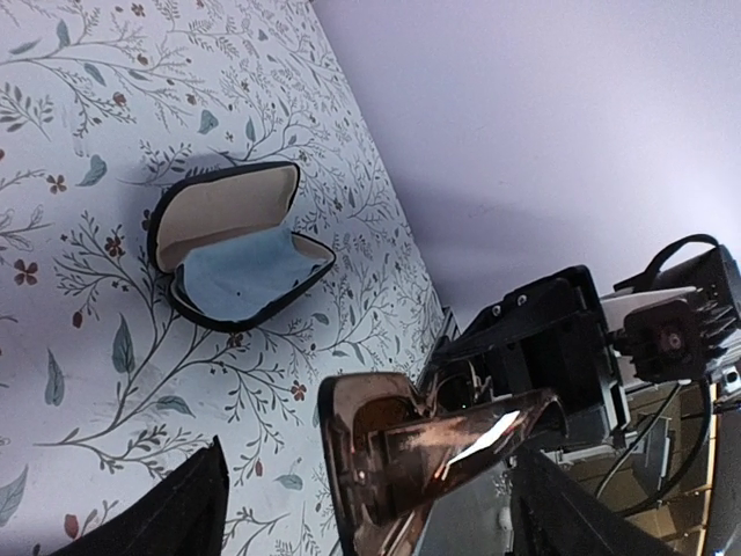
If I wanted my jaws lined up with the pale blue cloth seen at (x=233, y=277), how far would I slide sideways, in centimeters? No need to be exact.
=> Left by 9 cm.
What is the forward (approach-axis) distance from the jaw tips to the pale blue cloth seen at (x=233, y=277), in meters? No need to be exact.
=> About 0.15 m.
